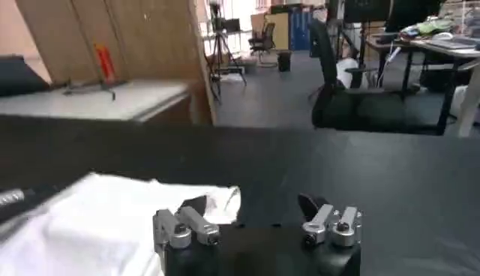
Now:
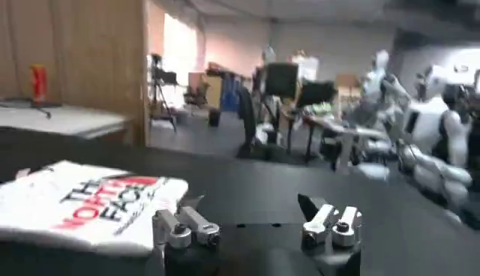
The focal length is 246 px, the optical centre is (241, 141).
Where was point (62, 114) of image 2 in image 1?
[126, 92]
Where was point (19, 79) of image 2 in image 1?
[92, 63]
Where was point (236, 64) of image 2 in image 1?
out of view
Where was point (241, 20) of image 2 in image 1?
out of view
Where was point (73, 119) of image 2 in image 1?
[137, 96]
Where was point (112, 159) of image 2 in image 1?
[165, 147]
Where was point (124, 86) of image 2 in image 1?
[180, 49]
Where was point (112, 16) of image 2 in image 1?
out of view
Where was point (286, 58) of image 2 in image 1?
out of view
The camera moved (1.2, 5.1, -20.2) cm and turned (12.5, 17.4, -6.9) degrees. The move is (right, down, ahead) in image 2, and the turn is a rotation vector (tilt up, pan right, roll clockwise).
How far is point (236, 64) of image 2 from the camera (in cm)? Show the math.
Same point in image 1: out of view, so can't triangulate
Estimated depth ≈ 673.3 cm
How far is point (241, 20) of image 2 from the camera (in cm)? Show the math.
Same point in image 1: out of view, so can't triangulate
Estimated depth ≈ 654.0 cm
